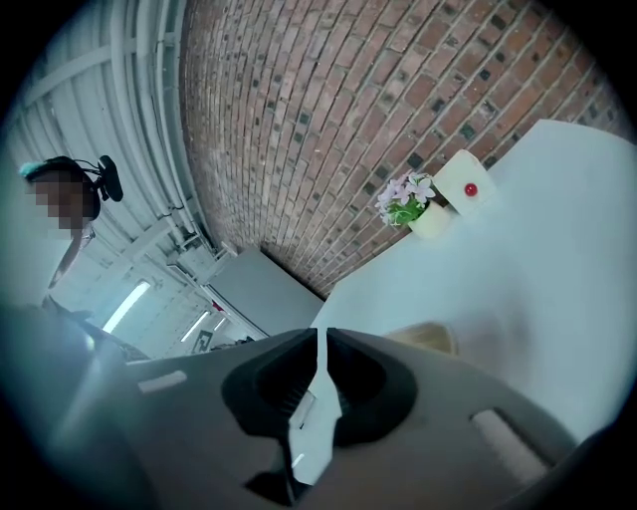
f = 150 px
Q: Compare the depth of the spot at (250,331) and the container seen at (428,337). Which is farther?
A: spot at (250,331)
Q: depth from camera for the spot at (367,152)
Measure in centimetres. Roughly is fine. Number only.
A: 41
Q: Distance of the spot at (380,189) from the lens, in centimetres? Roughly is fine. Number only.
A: 48
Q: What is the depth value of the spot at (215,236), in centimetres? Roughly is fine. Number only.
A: 183
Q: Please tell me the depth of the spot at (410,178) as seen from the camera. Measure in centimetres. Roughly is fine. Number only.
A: 30
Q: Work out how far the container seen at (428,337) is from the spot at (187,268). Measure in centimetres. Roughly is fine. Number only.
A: 276
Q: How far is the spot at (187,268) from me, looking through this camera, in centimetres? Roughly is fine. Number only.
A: 186
